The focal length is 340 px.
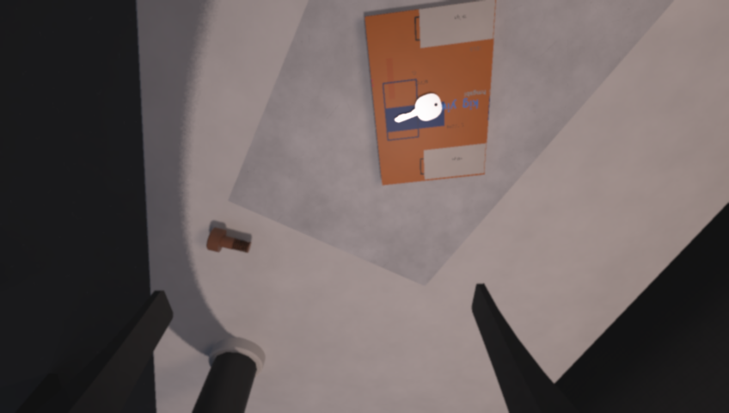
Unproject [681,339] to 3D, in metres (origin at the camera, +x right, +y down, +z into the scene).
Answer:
(0.498, 0.209, 0.530)

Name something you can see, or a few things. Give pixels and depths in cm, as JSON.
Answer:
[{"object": "bolt", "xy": [225, 241], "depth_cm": 43.3}, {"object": "key", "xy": [424, 107], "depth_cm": 35.4}, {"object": "book", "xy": [438, 67], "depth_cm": 33.7}]

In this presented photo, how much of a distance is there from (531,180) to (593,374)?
50.3cm

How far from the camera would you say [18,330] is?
1504mm

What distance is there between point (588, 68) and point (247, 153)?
37.9cm

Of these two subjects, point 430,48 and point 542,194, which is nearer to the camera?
point 430,48

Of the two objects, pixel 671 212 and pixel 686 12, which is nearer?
pixel 686 12

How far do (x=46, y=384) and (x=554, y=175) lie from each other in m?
2.31

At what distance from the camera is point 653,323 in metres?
0.58

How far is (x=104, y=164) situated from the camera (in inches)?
43.22

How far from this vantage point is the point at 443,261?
0.48 m

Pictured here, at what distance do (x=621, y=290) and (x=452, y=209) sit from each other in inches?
12.09

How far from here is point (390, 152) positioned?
38.3cm

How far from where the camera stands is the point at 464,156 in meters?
0.39

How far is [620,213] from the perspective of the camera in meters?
0.44

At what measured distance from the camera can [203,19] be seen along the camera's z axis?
1.065ft

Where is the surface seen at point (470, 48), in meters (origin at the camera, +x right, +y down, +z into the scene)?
(0.103, -0.154, 0.328)

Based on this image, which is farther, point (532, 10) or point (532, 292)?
point (532, 292)
